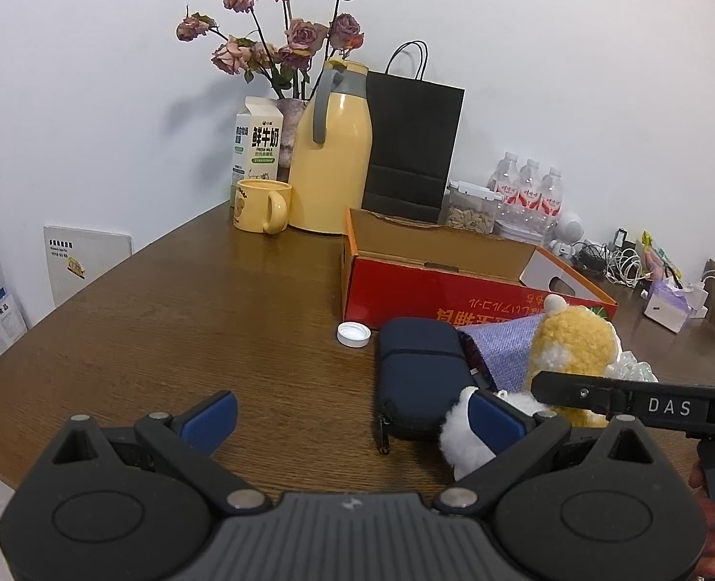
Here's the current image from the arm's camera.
[request] What's the depth to the black paper bag at pixel (x=412, y=139)?
[A] 128.6 cm
[B] 238.5 cm
[C] 69.3 cm
[reply] C
[request] Now determine: the yellow jug at pixel (x=332, y=159) or the white bottle cap at pixel (x=354, y=334), which is farther from the camera?
[A] the yellow jug
[B] the white bottle cap
[reply] A
[request] Please tell me the depth of the yellow mug at pixel (x=261, y=206) as seen from the camera.
[A] 22.9 cm
[B] 55.6 cm
[C] 35.7 cm
[reply] B
[request] Please verify whether the lens is less than 10 cm from the navy zip case at pixel (x=419, y=368).
[A] No
[B] Yes
[reply] A
[request] How far into the scene is the point at (x=625, y=268), counting from the camera?
[A] 78.0 cm
[B] 337.1 cm
[C] 127.1 cm
[D] 207.0 cm
[reply] A
[request] What's the range from the camera to the point at (x=365, y=146)?
[A] 30.6 cm
[B] 60.3 cm
[C] 118.7 cm
[reply] B
